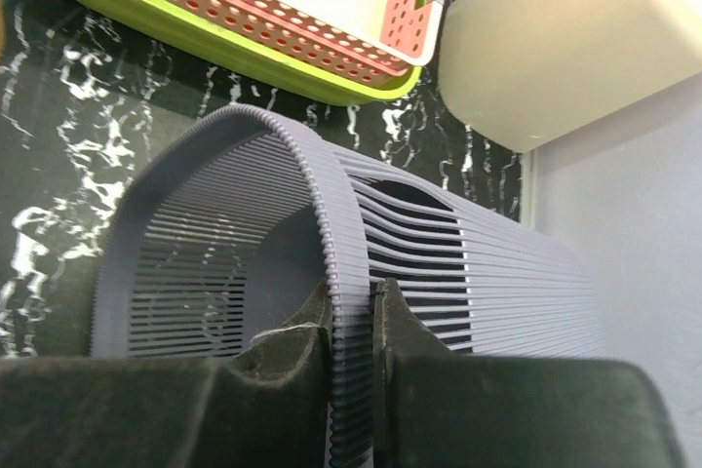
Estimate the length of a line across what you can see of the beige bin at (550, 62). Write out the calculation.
Real size ≈ 27.7 cm
Opposite edges: (439, 76), (689, 76)
Size in the image = 689 - 439 = 250 px
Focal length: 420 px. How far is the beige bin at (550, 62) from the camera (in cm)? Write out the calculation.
Depth = focal length * real size / size in the image = 420 * 27.7 / 250 = 46.5 cm
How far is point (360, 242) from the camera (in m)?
0.134
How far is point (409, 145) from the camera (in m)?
0.515
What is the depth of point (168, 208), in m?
0.249
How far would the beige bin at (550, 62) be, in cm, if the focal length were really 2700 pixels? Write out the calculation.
Depth = focal length * real size / size in the image = 2700 * 27.7 / 250 = 299.2 cm
